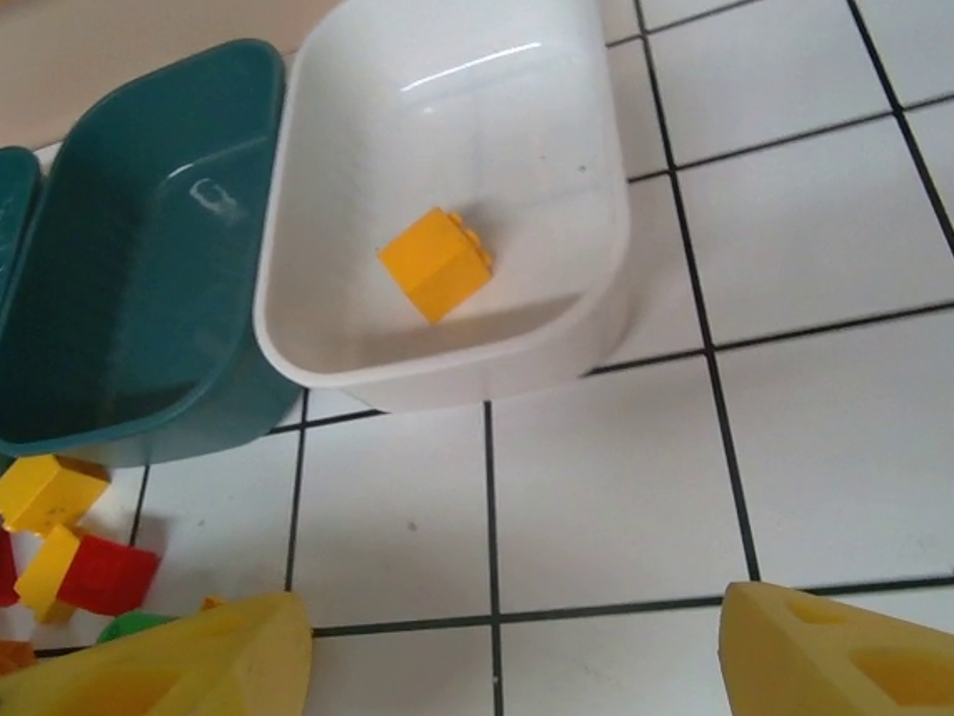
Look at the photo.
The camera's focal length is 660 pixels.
Q: Would a 290 mm advance along the gripper axis leave the fingertips short of the level of the white tub at <451, 90>? True or false?
A: True
Q: From what you can see on screen, is the white tub at <451, 90> up or down from the yellow brick at <439, 264>?
A: up
Q: Looking at the picture, are the fingertips to the right or to the left of the white tub at <451, 90>?
A: right
